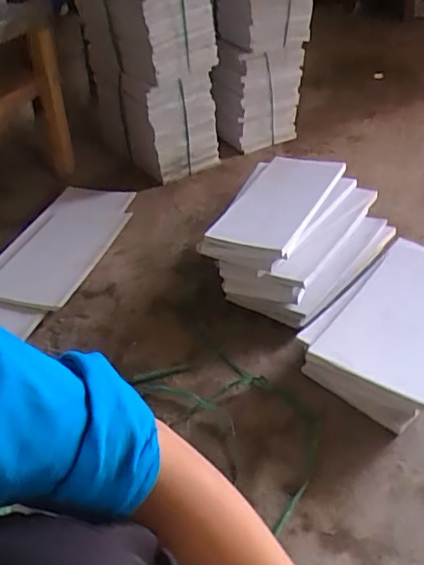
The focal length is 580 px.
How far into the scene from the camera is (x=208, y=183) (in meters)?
1.298

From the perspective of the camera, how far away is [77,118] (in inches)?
61.66

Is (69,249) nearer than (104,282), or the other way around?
(104,282)

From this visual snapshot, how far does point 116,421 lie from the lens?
29.4 centimetres

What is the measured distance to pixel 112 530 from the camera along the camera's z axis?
27.0 cm

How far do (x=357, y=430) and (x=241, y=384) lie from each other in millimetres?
160

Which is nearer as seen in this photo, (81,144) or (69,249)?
(69,249)

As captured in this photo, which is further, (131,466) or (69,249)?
(69,249)

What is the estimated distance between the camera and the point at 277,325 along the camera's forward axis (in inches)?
35.09

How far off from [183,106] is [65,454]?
99.5 cm

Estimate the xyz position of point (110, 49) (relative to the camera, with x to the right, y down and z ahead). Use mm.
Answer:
(-222, -508, 1226)

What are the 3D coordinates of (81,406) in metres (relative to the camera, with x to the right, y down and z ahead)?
(-0.065, 0.061, 0.288)

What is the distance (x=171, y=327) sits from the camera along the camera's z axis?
90.6 cm

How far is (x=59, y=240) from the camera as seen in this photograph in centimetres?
113.3

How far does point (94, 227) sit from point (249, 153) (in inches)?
17.50

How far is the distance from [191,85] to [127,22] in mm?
175

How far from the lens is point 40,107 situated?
4.677ft

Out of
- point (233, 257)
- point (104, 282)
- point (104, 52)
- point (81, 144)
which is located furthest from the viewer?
point (81, 144)

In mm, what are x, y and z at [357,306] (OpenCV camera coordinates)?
(210, 34, 841)

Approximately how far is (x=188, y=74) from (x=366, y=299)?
62.1 cm

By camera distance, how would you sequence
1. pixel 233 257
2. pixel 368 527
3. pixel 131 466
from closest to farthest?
pixel 131 466 → pixel 368 527 → pixel 233 257

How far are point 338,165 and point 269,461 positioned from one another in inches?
20.93

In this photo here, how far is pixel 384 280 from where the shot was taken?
86.6 centimetres
